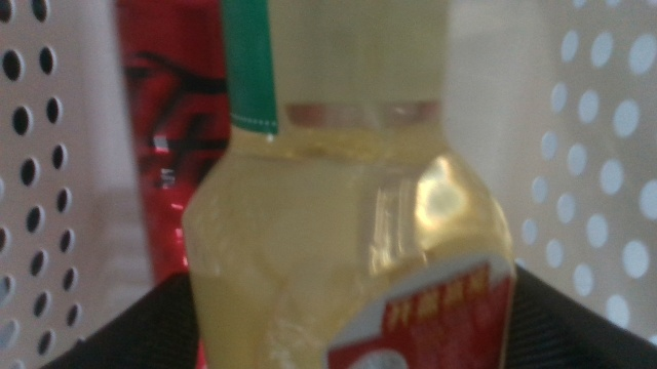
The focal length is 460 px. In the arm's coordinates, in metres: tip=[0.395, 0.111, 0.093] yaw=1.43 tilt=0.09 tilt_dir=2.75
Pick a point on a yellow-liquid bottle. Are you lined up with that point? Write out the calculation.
Yellow-liquid bottle: pixel (349, 206)
Going straight down, the gripper lands at: (343, 305)
Offset right in the image ≈ 0.005 m
Offset up in the image ≈ 0.012 m
Image right, in the arm's axes = (cos(yaw), sin(yaw)) = (cos(1.43), sin(1.43)) = (0.140, 0.990)
Image up, in the arm's axes = (-sin(yaw), cos(yaw)) = (-0.990, 0.140)
Move = offset right * image right + offset up * image up = 0.005 * (0.140, 0.990) + 0.012 * (-0.990, 0.140) = (-0.011, 0.007) m
New position = tip + move = (0.395, 0.111) + (-0.011, 0.007) = (0.384, 0.118) m
Distance to move = sqrt((-0.011)^2 + 0.007^2) = 0.013 m
Lined up (within 0.02 m)? 0.013 < 0.02, so yes
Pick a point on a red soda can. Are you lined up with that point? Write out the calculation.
Red soda can: pixel (169, 123)
Going straight down, the gripper lands at: (343, 305)
Offset right in the image ≈ -0.067 m
Offset up in the image ≈ 0.036 m
Image right, in the arm's axes = (cos(yaw), sin(yaw)) = (cos(1.43), sin(1.43)) = (0.140, 0.990)
Image up, in the arm's axes = (-sin(yaw), cos(yaw)) = (-0.990, 0.140)
Move = offset right * image right + offset up * image up = -0.067 * (0.140, 0.990) + 0.036 * (-0.990, 0.140) = (-0.045, -0.061) m
New position = tip + move = (0.395, 0.111) + (-0.045, -0.061) = (0.350, 0.050) m
Distance to move = sqrt((-0.045)^2 + (-0.061)^2) = 0.076 m
Lined up (within 0.02 m)? 0.076 >= 0.02, so no
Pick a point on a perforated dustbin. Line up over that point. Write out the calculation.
Perforated dustbin: pixel (606, 134)
Going straight down, the gripper lands at: (343, 305)
Offset right in the image ≈ 0.110 m
Offset up in the image ≈ 0.027 m
Image right, in the arm's axes = (cos(yaw), sin(yaw)) = (cos(1.43), sin(1.43)) = (0.140, 0.990)
Image up, in the arm's axes = (-sin(yaw), cos(yaw)) = (-0.990, 0.140)
Move = offset right * image right + offset up * image up = 0.110 * (0.140, 0.990) + 0.027 * (-0.990, 0.140) = (-0.011, 0.113) m
New position = tip + move = (0.395, 0.111) + (-0.011, 0.113) = (0.384, 0.224) m
Distance to move = sqrt((-0.011)^2 + 0.113^2) = 0.114 m
Lined up before moving (within 0.02 m)? 0.114 >= 0.02, so no
